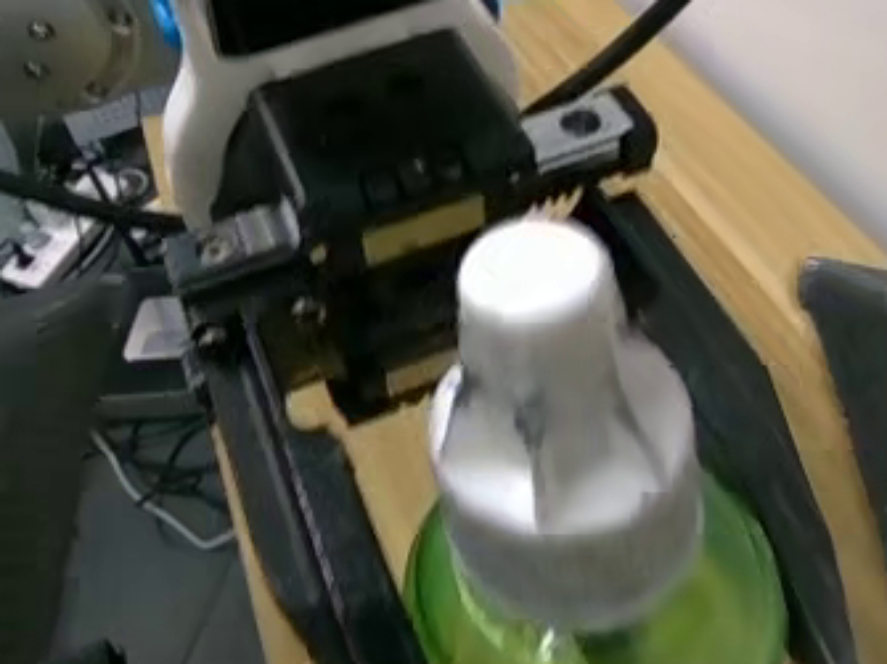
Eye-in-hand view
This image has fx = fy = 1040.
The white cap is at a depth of 9.6 centimetres.
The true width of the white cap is 2.5 centimetres.
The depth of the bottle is 10.3 centimetres.
